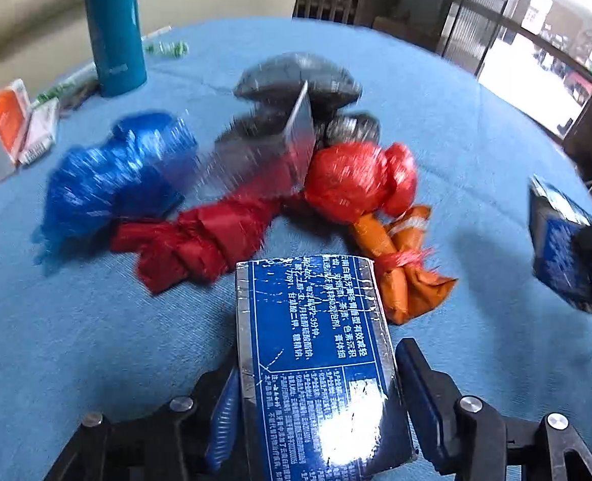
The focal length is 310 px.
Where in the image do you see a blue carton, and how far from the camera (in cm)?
[318,363], 8.8 cm

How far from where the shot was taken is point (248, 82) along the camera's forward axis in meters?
0.177

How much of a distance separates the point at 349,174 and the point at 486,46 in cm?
235.6

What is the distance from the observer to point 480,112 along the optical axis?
1.172 feet

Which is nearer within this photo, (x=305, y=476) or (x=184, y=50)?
(x=305, y=476)

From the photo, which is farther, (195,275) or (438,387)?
(195,275)

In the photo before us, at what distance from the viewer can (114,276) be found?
0.168m

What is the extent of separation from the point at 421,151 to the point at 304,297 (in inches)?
8.99

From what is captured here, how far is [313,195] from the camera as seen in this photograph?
0.170 m

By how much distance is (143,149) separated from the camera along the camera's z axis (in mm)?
157

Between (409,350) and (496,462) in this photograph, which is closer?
(496,462)

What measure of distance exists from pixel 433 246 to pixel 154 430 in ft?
0.636

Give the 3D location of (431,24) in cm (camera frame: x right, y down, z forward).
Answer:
(64.8, -111.7, 119.0)

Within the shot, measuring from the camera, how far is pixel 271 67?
17.3 centimetres

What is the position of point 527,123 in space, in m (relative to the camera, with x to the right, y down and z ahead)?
(0.373, -0.203, 0.382)

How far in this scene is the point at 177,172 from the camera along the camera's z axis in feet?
0.541

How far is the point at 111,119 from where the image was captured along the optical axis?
10.76 inches

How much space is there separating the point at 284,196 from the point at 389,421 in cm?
13.3
